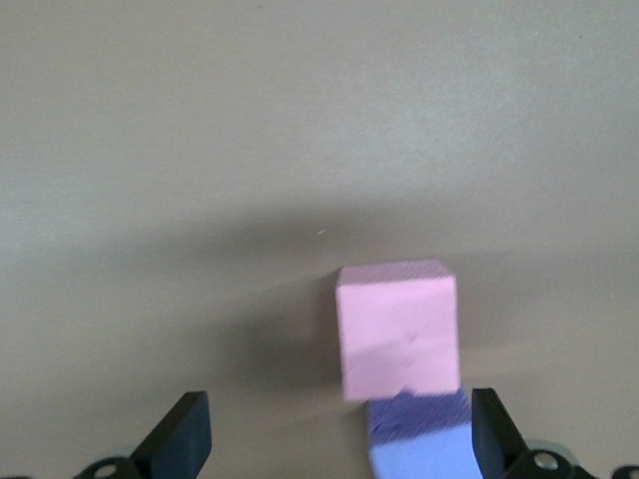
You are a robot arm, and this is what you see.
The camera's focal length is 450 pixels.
To point directly at the pink block at (397, 305), which way does the arm need to shift in the wrist camera view, upward or downward?
Up

Is the pink block at (397, 305) beyond where the jaws end up after a 4 cm advance along their pointing direction?
Yep

L/R offset to the pink block at (397, 305) from the tips (cm)?
Right by 2.5 cm

